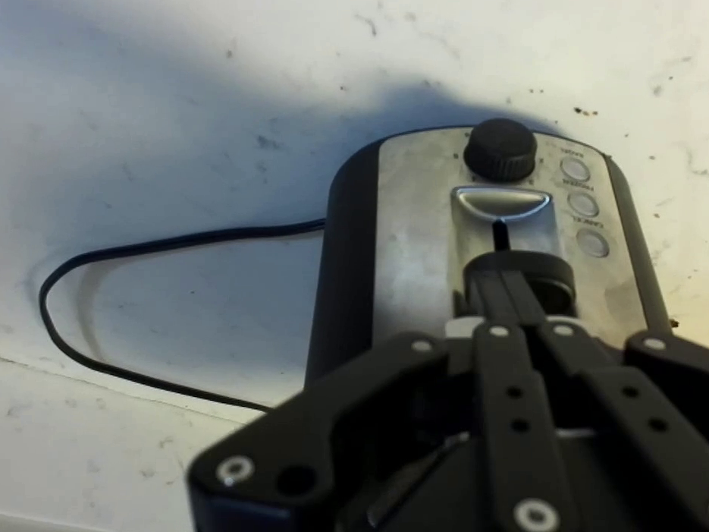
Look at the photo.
Which half of the photo should I crop off to keep the black dial, right or left?
Left
Does dragging the black dial leftward take it away from the middle of the image?
No
Turn the image upside down: which of the black toaster lever or the black dial would now appear higher?
The black toaster lever
Would turning the camera right swing it toward or away from the black toaster lever?
Toward
